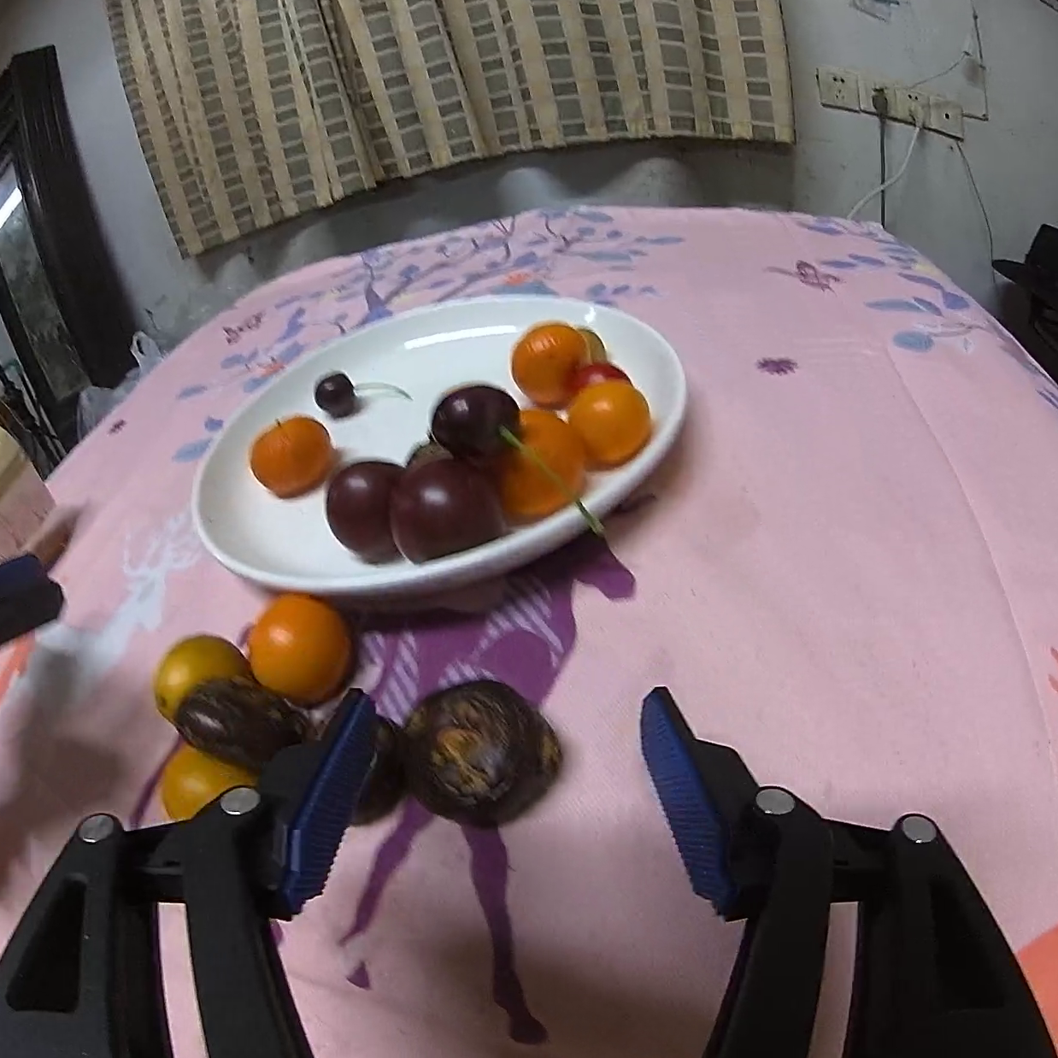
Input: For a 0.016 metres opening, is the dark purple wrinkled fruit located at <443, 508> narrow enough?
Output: No.
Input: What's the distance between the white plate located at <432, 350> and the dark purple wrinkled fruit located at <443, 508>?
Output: 0.206 metres.
